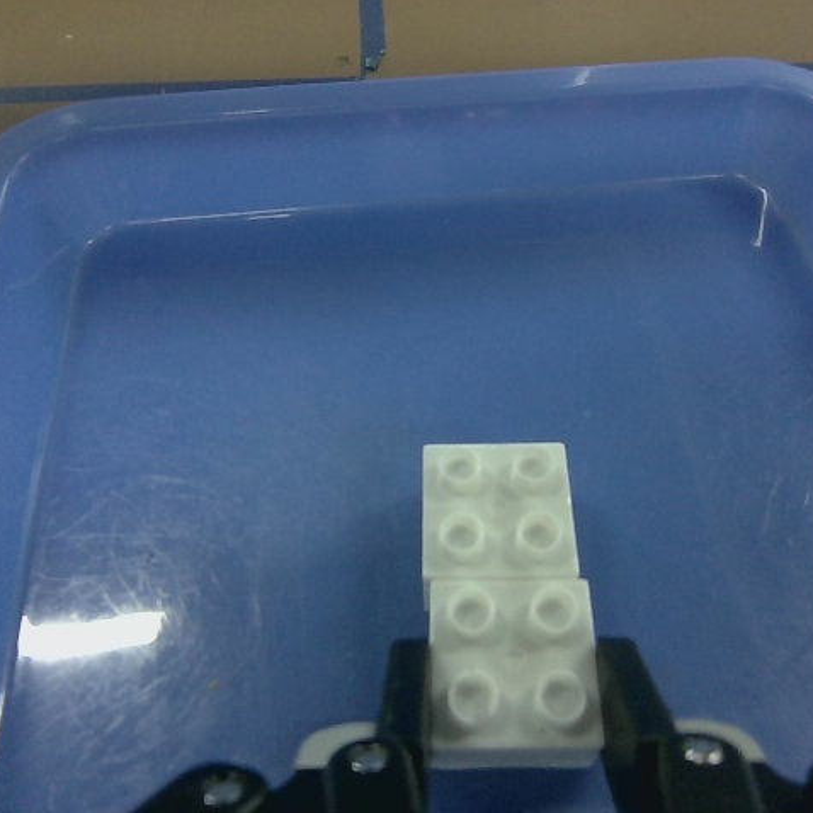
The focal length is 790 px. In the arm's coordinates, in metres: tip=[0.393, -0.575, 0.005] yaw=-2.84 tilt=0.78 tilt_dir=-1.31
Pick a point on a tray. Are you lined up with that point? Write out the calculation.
Tray: at (203, 315)
Spot straight below the gripper: (512, 689)
Error right in the picture ≈ -0.082 m
Error up in the picture ≈ 0.107 m
Picture right, in the arm's axes = (cos(yaw), sin(yaw)) = (cos(-2.84), sin(-2.84)) = (-0.955, -0.297)
Picture up, in the arm's axes = (-sin(yaw), cos(yaw)) = (0.297, -0.955)
Move = error right · picture right + error up · picture up = -0.082 · (-0.955, -0.297) + 0.107 · (0.297, -0.955) = (0.110, -0.078) m
New position = tip + move = (0.393, -0.575) + (0.110, -0.078) = (0.503, -0.653) m
Length of the move = √(0.110² + (-0.078)²) = 0.135 m
Lined up (within 0.02 m)? 0.135 ≥ 0.02, so no
